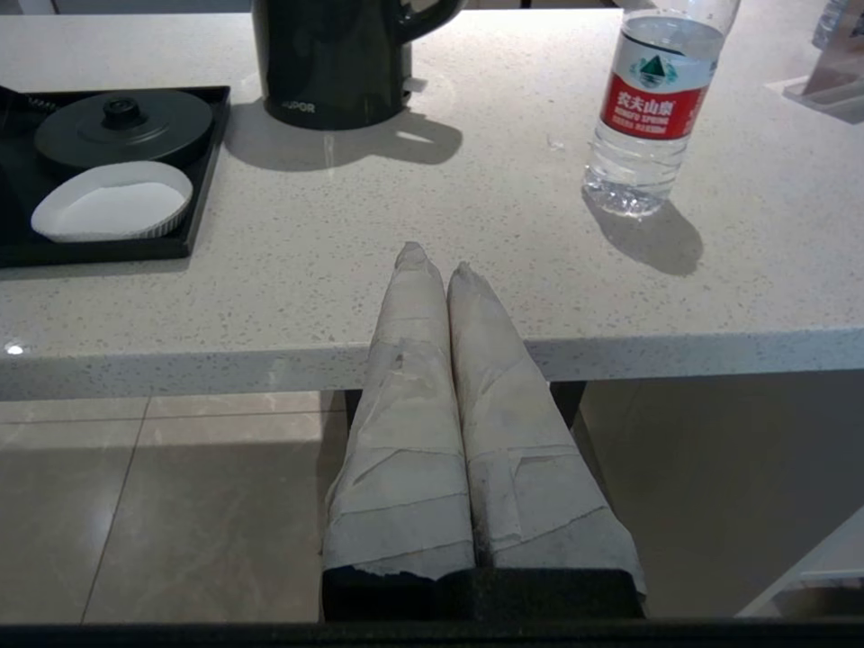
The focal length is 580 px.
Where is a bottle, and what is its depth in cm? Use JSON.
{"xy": [674, 30], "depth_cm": 33.3}
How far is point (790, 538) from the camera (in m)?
0.592
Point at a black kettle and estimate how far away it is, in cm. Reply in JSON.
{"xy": [334, 52], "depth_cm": 46.4}
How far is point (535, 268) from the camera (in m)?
0.373
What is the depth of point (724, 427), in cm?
68.9
